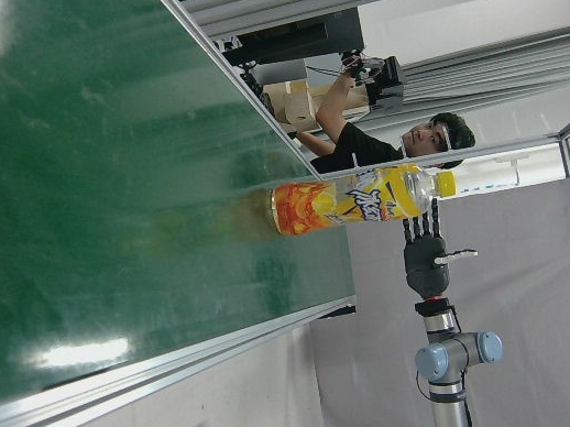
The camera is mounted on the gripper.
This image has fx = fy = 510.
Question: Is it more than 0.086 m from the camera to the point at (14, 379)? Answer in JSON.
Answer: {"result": true}

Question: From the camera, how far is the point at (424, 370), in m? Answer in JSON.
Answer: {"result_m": 1.193}

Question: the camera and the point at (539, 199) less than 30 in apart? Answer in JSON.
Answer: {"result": false}

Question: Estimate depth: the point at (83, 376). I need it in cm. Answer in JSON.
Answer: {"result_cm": 22.3}

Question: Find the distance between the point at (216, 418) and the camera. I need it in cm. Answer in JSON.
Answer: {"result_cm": 87.4}

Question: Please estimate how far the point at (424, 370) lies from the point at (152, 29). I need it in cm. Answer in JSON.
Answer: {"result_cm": 105.6}

